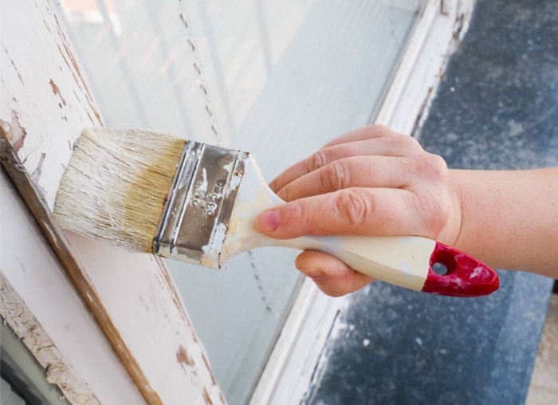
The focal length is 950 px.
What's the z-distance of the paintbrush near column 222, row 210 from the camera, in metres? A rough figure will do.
0.45 metres

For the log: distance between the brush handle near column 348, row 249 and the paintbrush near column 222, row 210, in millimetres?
71 millimetres

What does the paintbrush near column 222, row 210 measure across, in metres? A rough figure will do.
0.05 metres

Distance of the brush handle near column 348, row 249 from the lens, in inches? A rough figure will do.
19 inches

